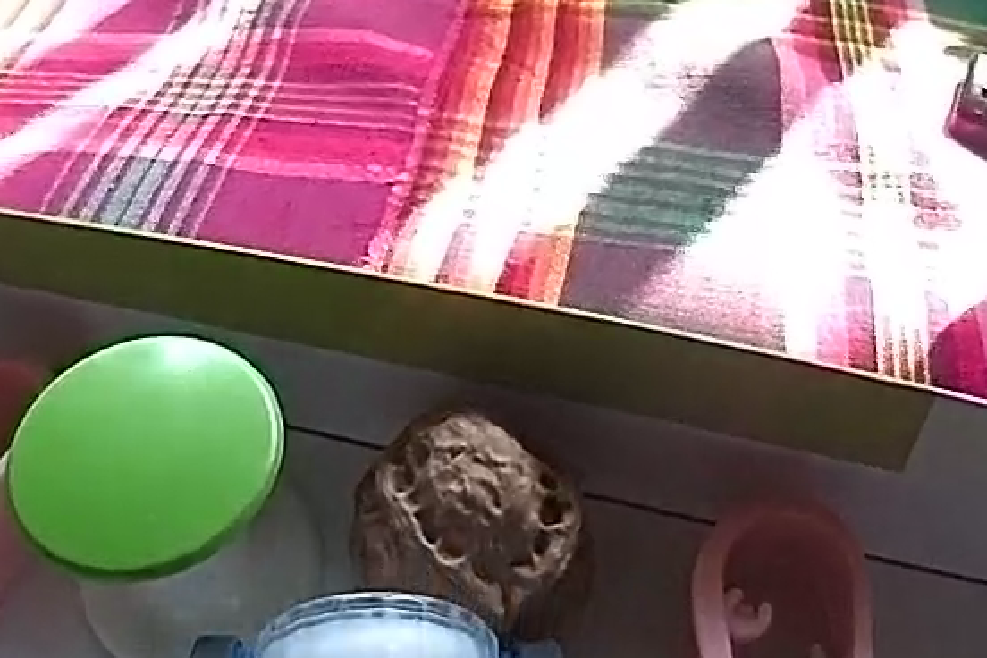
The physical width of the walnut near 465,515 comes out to 2.6 centimeters.
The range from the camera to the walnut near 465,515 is 11.7 centimeters.
